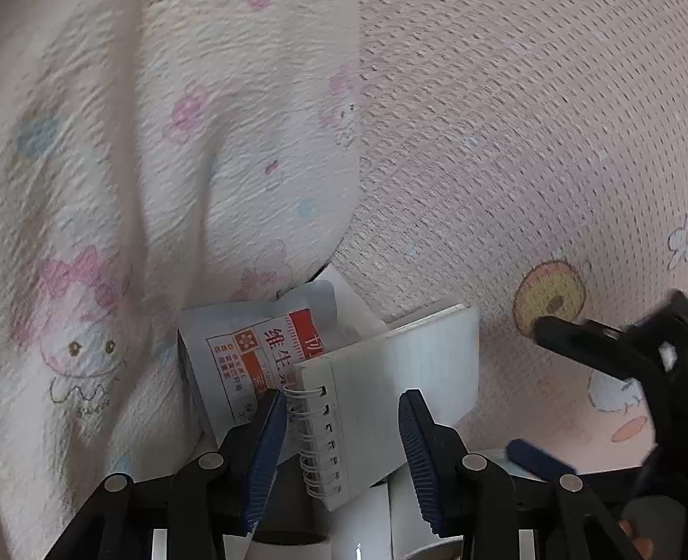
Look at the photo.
**Question:** What's the camera's distance to the pink cartoon-print mat at column 544, row 158, in cm?
**Answer:** 15.6

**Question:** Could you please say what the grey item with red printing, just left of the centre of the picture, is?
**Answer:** A grey packet with Chinese text

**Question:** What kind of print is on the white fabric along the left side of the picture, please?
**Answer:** Faded pink and blue cartoon characters

**Question:** From the pink cartoon-print mat at column 544, row 158, how far is point column 306, row 383, in cm?
**Answer:** 17.2

**Question:** Between point column 317, row 397 and point column 485, row 436, what's closest to the camera?
**Answer:** point column 317, row 397

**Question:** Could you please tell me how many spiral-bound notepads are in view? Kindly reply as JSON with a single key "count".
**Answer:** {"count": 1}

**Question:** i need the depth for point column 296, row 448
I need it in cm.
**Answer:** 11.9

